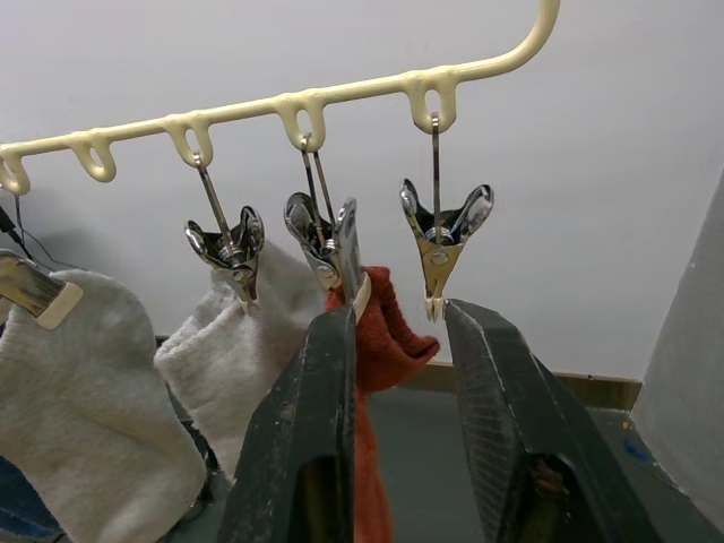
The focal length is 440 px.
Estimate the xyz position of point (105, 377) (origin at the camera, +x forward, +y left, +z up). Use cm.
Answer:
(22.3, 13.1, -5.6)

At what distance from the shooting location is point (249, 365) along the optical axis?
0.647 ft

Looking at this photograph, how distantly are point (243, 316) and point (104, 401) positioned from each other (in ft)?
0.316

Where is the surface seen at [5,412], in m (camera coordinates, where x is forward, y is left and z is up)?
(0.191, 0.157, -0.064)

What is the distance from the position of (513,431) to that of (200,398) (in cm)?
16.8

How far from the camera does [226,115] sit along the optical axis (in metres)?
0.182

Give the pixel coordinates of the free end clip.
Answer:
(441,243)

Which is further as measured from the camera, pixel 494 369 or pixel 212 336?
pixel 212 336

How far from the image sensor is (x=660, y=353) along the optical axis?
921 millimetres

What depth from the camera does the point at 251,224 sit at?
18.5cm

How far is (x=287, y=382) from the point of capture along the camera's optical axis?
0.239 feet

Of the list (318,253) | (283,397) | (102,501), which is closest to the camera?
(283,397)

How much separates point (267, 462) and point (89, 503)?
0.737 feet

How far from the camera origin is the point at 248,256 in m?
0.181

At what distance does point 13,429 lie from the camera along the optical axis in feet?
0.639

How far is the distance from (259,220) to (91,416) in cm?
13.7

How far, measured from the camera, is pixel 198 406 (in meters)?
0.198

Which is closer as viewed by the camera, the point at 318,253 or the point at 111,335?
the point at 318,253
